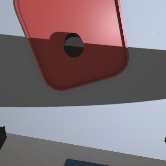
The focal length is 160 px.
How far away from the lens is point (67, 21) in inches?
14.61

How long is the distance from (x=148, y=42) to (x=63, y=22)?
212 millimetres

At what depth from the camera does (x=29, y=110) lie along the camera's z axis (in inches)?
18.04

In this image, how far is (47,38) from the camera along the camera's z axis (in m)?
0.382

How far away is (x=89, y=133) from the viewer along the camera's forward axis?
19.95 inches

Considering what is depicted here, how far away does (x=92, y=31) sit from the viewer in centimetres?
38.5

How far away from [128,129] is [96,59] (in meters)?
0.250

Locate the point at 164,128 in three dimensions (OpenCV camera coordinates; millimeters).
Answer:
(249, 141, 521)

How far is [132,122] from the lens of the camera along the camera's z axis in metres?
0.502

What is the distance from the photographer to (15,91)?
1.414 feet

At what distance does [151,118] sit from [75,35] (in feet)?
1.129

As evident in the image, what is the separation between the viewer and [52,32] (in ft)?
1.239

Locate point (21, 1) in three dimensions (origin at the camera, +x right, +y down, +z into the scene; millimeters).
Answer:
(-135, -180, 346)

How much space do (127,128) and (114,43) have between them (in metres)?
0.267

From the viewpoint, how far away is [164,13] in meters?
0.388

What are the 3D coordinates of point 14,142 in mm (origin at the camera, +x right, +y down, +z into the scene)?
(-633, 548, 1434)
